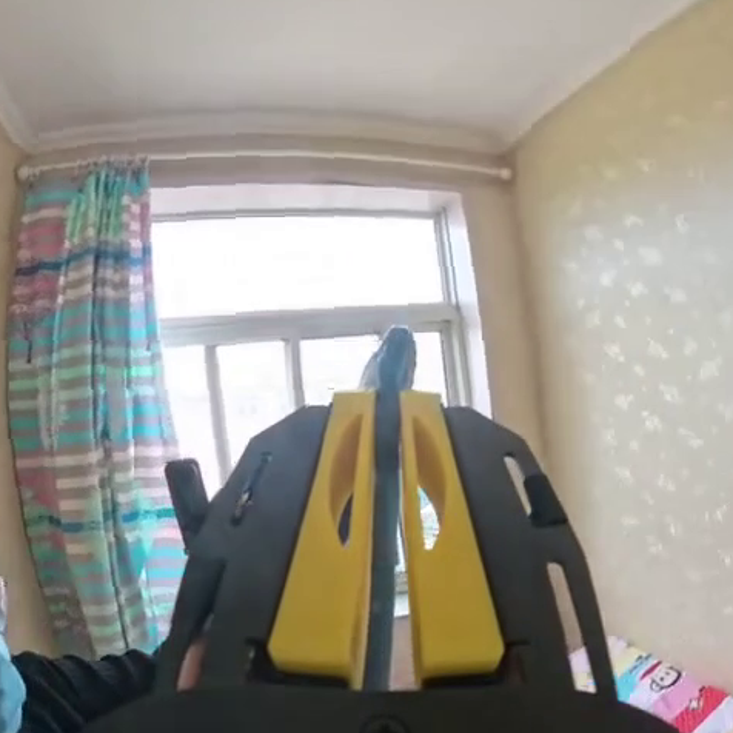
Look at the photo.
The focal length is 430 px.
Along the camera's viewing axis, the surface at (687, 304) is 1.34 metres out.
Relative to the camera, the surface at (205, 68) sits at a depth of 1.47 metres.
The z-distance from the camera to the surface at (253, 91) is 1.68 metres.
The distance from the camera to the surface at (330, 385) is 2.07 metres.
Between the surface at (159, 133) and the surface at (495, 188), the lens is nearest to the surface at (159, 133).
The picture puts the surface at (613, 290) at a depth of 1.69 metres.
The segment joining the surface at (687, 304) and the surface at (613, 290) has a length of 0.38 metres.
